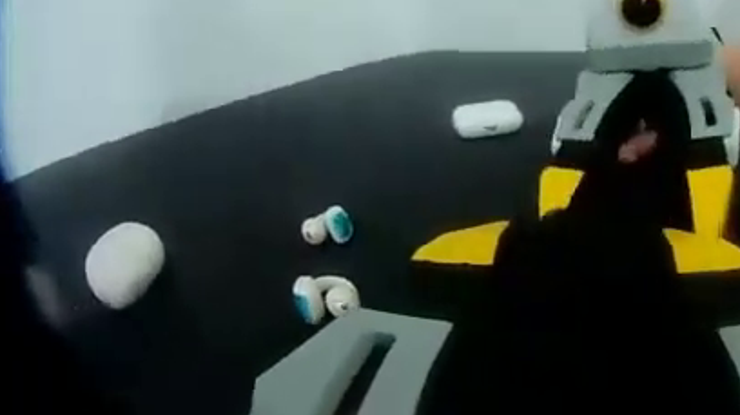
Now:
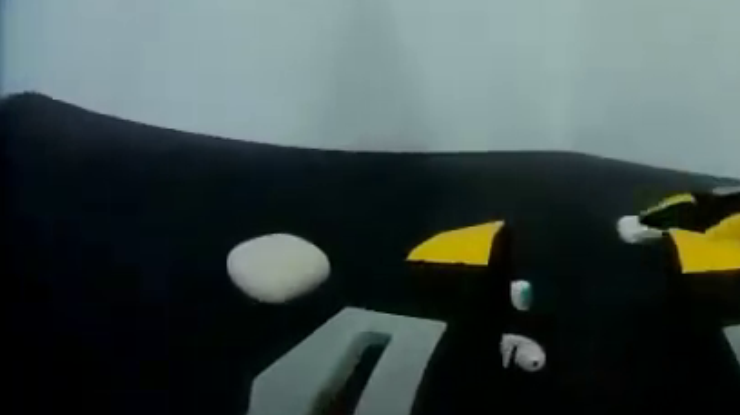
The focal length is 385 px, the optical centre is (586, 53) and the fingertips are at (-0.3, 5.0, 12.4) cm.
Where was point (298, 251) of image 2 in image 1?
[137, 241]
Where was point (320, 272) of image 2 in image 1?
[157, 260]
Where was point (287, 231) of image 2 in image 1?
[125, 219]
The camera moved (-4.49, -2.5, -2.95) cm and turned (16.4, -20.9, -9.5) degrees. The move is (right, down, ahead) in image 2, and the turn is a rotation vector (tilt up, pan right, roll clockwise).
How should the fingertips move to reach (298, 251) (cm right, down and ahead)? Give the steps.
In image 1: (137, 241)
Lens distortion: too large to triangulate
Depth ≈ 13.9 cm
Right of the camera ≈ -15.2 cm
Down from the camera ≈ 10.4 cm
Offset = (right, down, depth) − fingertips = (-15.2, 10.4, 13.9) − (-0.3, 5.0, 12.4) = (-14.9, 5.4, 1.5) cm
If I closed now, would that point be between the fingertips? no
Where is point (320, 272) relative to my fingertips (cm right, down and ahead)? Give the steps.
In image 1: (157, 260)
Lens distortion: too large to triangulate
Depth ≈ 13.9 cm
Right of the camera ≈ -13.9 cm
Down from the camera ≈ 11.4 cm
Offset = (right, down, depth) − fingertips = (-13.9, 11.4, 13.9) − (-0.3, 5.0, 12.4) = (-13.6, 6.4, 1.5) cm
If I closed now, would that point be between the fingertips? no
